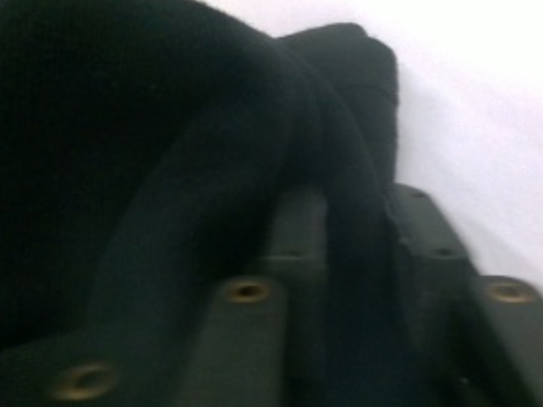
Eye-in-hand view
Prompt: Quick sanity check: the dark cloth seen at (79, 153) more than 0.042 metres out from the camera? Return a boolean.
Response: true

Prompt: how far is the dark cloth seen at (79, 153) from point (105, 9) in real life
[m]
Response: roughly 0.029 metres

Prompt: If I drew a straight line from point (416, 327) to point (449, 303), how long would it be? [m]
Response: roughly 0.008 metres

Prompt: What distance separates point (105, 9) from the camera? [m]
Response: roughly 0.083 metres

